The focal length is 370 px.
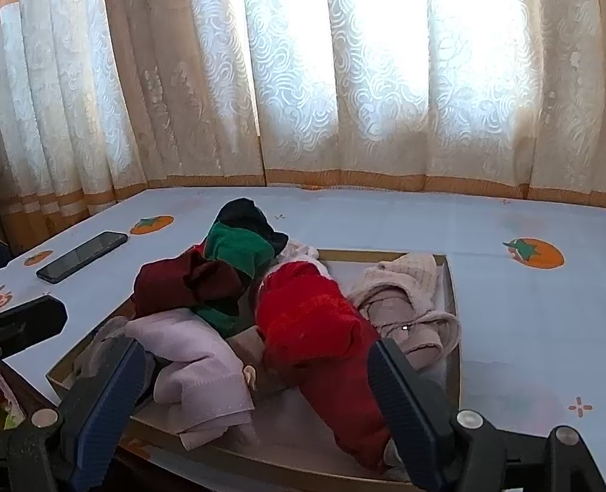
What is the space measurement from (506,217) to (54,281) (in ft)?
2.183

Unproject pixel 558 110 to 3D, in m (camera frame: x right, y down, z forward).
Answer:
(0.421, -0.211, 0.469)

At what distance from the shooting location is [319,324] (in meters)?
0.222

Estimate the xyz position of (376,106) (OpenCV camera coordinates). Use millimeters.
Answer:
(129, -235, 598)

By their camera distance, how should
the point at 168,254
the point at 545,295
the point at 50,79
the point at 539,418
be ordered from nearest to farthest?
1. the point at 539,418
2. the point at 545,295
3. the point at 168,254
4. the point at 50,79

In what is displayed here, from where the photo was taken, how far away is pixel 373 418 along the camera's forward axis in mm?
184

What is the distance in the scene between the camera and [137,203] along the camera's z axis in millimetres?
745

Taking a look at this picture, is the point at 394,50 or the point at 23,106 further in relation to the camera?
the point at 23,106

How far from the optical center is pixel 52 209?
953 millimetres

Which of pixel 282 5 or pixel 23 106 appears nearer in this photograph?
pixel 282 5

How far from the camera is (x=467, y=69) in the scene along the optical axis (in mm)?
509

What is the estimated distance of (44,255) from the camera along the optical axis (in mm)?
534

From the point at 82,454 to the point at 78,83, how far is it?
2.969 feet

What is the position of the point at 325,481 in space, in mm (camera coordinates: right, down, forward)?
(16, 126, 172)

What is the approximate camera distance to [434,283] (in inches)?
12.28

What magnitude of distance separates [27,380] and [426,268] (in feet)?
1.241

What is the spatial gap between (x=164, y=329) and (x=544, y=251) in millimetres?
439

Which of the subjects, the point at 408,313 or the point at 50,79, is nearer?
the point at 408,313

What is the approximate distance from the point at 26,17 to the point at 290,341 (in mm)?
1034

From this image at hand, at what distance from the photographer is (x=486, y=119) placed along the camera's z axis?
1.765ft

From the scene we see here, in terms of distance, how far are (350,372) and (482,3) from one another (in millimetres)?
575

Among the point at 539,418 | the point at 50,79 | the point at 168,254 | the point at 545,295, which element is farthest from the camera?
the point at 50,79

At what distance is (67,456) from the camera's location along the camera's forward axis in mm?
58
